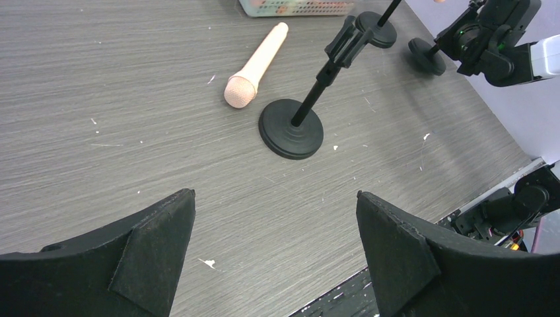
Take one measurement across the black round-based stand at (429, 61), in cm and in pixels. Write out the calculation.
True size ≈ 10.2 cm
Edges: (419, 38), (435, 75)
Apparent size = √((435 - 419)² + (75 - 38)²) = 40 px
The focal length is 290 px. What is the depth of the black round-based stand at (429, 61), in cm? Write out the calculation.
Depth = focal length · true size / apparent size = 290 · 10.2 / 40 = 74.0 cm
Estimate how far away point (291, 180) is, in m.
0.443
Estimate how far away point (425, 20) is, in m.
0.821
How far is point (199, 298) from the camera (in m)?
0.332
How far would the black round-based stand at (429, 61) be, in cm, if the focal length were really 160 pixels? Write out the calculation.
Depth = focal length · true size / apparent size = 160 · 10.2 / 40 = 40.8 cm
